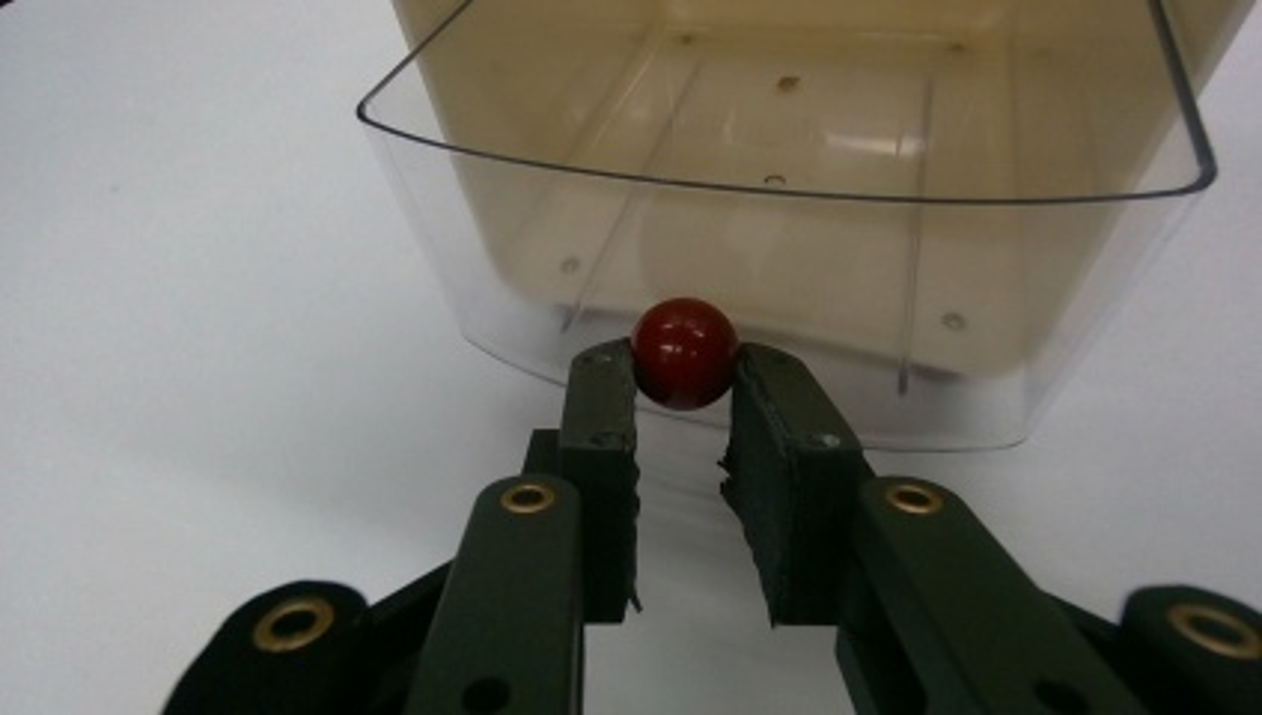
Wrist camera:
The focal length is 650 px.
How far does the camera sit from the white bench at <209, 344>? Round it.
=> 20 cm
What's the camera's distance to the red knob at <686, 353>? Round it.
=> 10 cm
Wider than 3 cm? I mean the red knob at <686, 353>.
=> no
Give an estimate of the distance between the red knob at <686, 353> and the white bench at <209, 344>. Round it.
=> 18 cm
